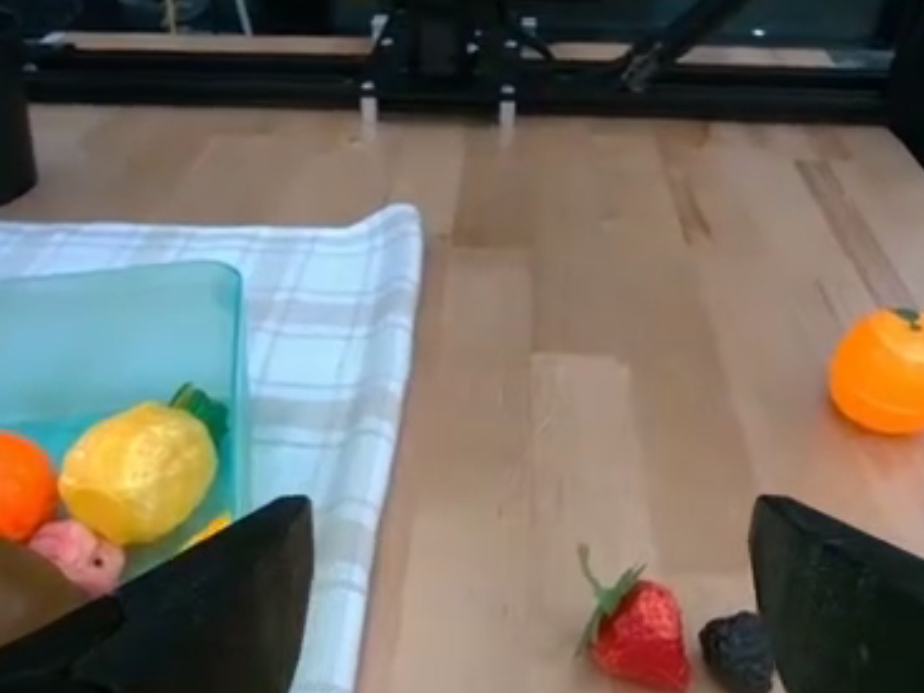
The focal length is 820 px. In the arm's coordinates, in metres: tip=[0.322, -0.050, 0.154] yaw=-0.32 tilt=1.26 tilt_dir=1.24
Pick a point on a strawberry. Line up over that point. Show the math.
Strawberry: at (631, 641)
Spot straight below the gripper: below the image
Offset right in the image ~ 0.046 m
Offset up in the image ~ 0.083 m
Image right, in the arm's axes = (cos(yaw), sin(yaw)) = (cos(-0.32), sin(-0.32)) = (0.949, -0.315)
Image up, in the arm's axes = (-sin(yaw), cos(yaw)) = (0.315, 0.949)
Move = offset right * image right + offset up * image up = 0.046 * (0.949, -0.315) + 0.083 * (0.315, 0.949) = (0.070, 0.064) m
New position = tip + move = (0.322, -0.050) + (0.070, 0.064) = (0.392, 0.014) m
Distance to move = sqrt(0.070**2 + 0.064**2) = 0.095 m
Lined up before the move (within 0.02 m)? 0.095 >= 0.02, so no
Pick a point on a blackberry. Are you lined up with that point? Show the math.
Blackberry: at (736, 651)
Spot straight below the gripper: below the image
Offset right in the image ~ 0.083 m
Offset up in the image ~ 0.083 m
Image right, in the arm's axes = (cos(yaw), sin(yaw)) = (cos(-0.32), sin(-0.32)) = (0.949, -0.315)
Image up, in the arm's axes = (-sin(yaw), cos(yaw)) = (0.315, 0.949)
Move = offset right * image right + offset up * image up = 0.083 * (0.949, -0.315) + 0.083 * (0.315, 0.949) = (0.105, 0.053) m
New position = tip + move = (0.322, -0.050) + (0.105, 0.053) = (0.427, 0.003) m
Distance to move = sqrt(0.105**2 + 0.053**2) = 0.118 m
Lined up (within 0.02 m)? 0.118 >= 0.02, so no
